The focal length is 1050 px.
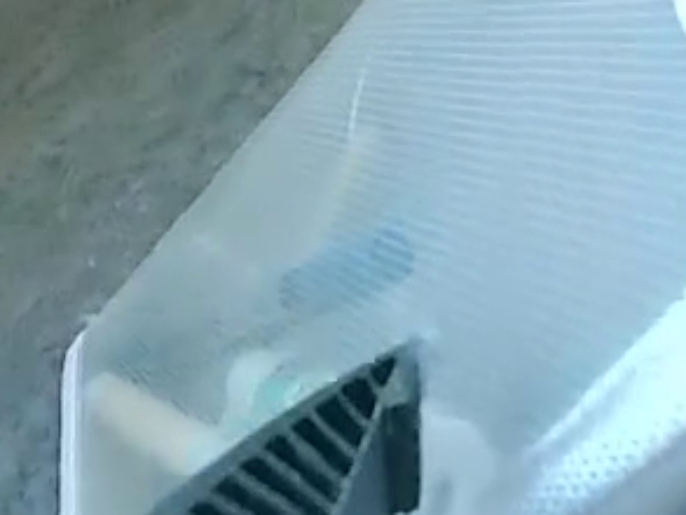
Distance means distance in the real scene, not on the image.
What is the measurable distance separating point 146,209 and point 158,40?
80mm

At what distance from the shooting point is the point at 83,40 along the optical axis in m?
0.41

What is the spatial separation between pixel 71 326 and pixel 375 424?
0.22 m

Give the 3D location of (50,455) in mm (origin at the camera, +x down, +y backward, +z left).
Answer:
(53, -300, 79)

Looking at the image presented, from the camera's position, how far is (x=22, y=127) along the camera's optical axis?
15.40 inches

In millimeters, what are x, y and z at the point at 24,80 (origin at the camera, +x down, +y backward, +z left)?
(-66, -408, 118)

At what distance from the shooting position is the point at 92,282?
33.3 cm

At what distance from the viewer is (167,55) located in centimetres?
38.2

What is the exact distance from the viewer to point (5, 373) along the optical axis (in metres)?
0.33

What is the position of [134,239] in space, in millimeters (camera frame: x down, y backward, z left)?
(-6, -335, 64)

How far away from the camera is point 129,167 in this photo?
14.02 inches

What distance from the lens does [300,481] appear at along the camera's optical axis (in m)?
0.11

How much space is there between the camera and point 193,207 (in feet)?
1.04

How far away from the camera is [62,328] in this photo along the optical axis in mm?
326

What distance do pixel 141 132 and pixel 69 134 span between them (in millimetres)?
31
